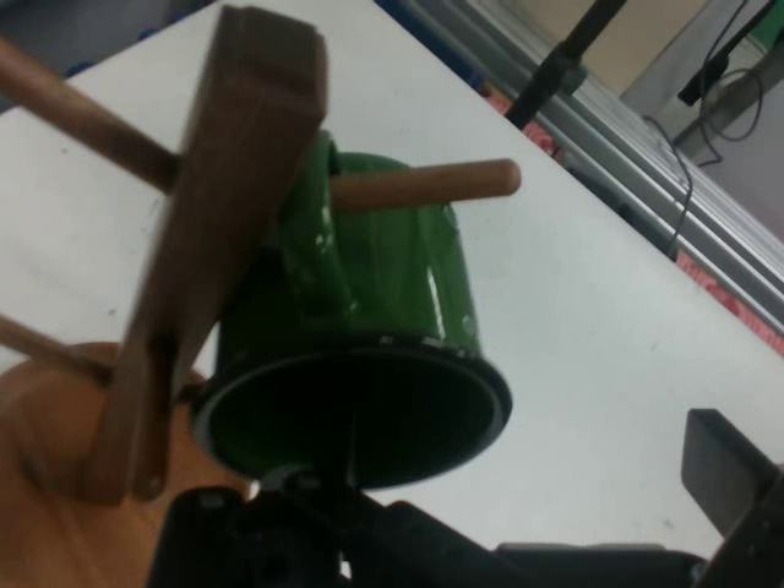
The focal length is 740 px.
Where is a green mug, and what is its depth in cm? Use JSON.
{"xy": [349, 337], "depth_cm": 18.3}
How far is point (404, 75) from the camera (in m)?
0.660
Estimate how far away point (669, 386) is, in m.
0.605
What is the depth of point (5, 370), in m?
0.403
